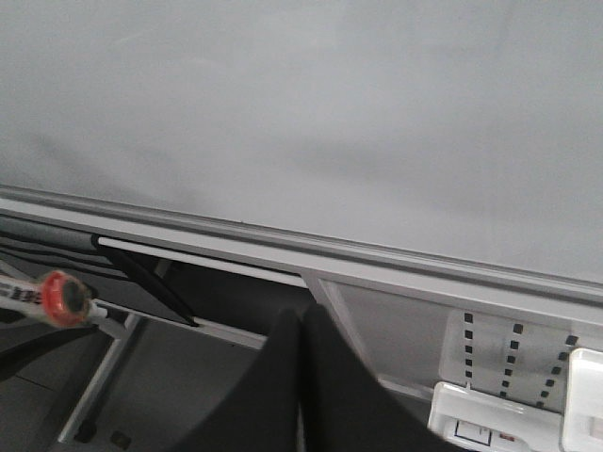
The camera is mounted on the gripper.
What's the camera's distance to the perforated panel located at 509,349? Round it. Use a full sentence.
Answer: Seen from the camera, the perforated panel located at 509,349 lies at a depth of 44 centimetres.
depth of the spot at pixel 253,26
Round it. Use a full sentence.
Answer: Relative to the camera, the spot at pixel 253,26 sits at a depth of 21 centimetres.
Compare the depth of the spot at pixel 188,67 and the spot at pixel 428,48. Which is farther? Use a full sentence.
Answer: Between the spot at pixel 428,48 and the spot at pixel 188,67, the one that lies farther from the camera is the spot at pixel 188,67.
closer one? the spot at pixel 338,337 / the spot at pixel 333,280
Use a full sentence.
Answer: When the spot at pixel 338,337 and the spot at pixel 333,280 are compared by distance to the camera, the closer is the spot at pixel 338,337.
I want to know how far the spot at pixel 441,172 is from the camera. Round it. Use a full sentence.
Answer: The spot at pixel 441,172 lies at roughly 25 centimetres from the camera.
